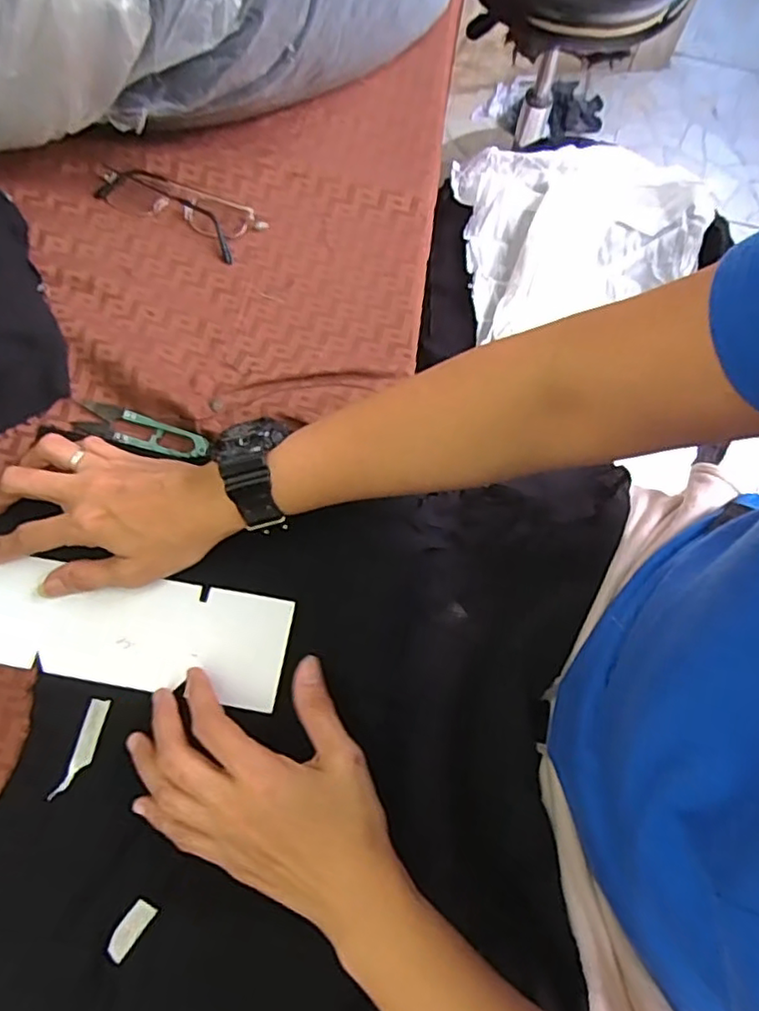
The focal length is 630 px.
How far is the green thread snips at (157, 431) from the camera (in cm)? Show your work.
Endpoints: (75, 404), (210, 447)
Actual size ~ 10.2 cm
Apparent size = sqrt((210 - 75)**2 + (447 - 404)**2) = 142 px
Distance = focal length * actual size / apparent size = 630 * 10.2 / 142 = 45.3 cm
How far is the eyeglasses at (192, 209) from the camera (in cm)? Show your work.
Endpoints: (102, 167), (242, 237)
Actual size ~ 12.7 cm
Apparent size = sqrt((242 - 102)**2 + (237 - 167)**2) = 157 px
Distance = focal length * actual size / apparent size = 630 * 12.7 / 157 = 51.0 cm
